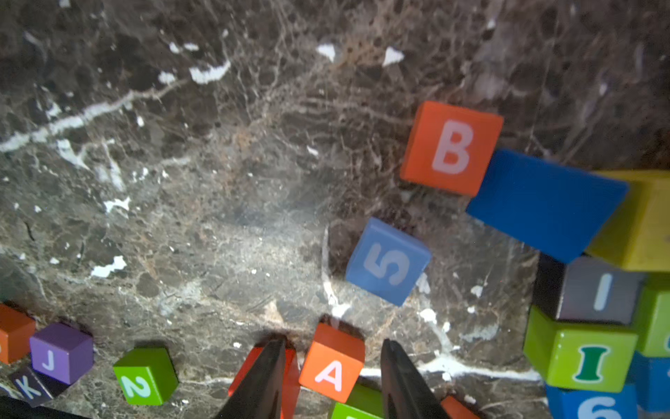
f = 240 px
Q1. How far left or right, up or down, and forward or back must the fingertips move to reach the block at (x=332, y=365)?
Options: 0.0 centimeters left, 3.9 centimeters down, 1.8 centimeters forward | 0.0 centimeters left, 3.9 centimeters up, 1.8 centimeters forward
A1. 0.0 centimeters left, 3.9 centimeters down, 1.8 centimeters forward

